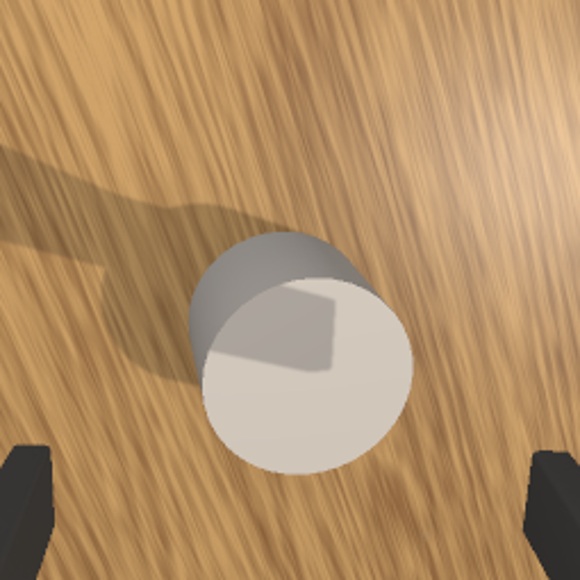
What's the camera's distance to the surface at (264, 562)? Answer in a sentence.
Looking through the camera, the surface at (264, 562) is about 21.7 centimeters away.
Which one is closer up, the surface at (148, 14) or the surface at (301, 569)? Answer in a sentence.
Looking at the surface at (148, 14) and the surface at (301, 569), what sits nearer the lens is the surface at (148, 14).
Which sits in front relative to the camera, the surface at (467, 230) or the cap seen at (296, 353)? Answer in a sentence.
Looking at the surface at (467, 230) and the cap seen at (296, 353), what sits nearer the lens is the cap seen at (296, 353).
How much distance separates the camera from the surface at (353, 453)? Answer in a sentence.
Relative to the camera, the surface at (353, 453) sits at a depth of 17.2 centimeters.
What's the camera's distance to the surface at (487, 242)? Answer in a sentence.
The photo places the surface at (487, 242) at a depth of 19.7 centimeters.
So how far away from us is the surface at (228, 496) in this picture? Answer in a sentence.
The surface at (228, 496) lies at roughly 20.7 centimeters from the camera.
